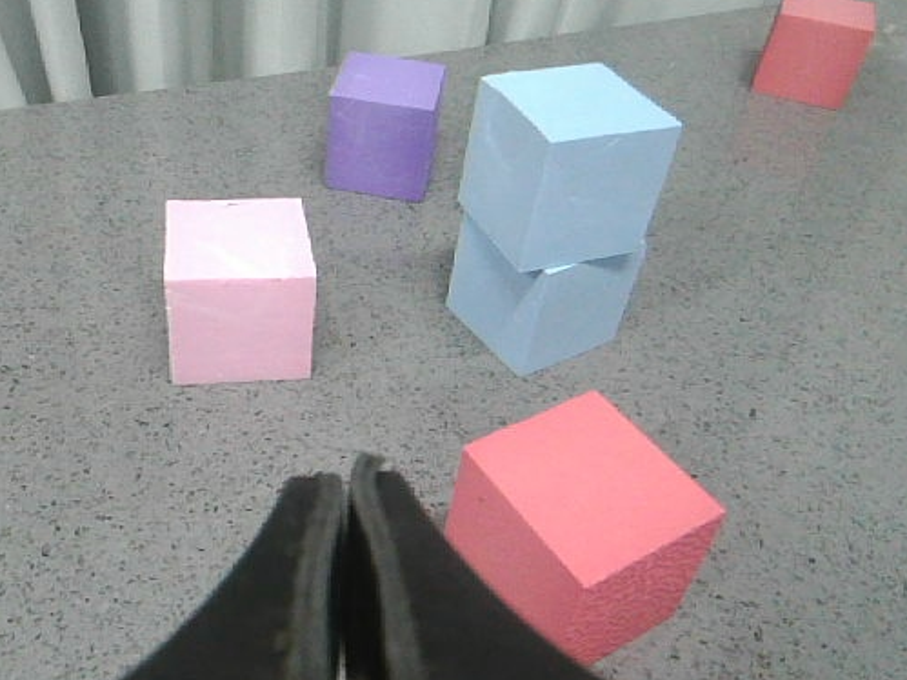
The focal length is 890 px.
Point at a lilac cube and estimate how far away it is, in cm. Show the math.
Position in the image: (384, 97)
Endpoints: (372, 193), (391, 56)
Size in the image = sqrt((391 - 372)^2 + (193 - 56)^2) = 138 px
True size: about 8.2 cm
Distance from the camera = focal length * true size / size in the image = 890 * 8.2 / 138 = 52.9 cm
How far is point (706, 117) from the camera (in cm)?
63.0
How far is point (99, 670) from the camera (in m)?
0.29
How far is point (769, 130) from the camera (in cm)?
61.9
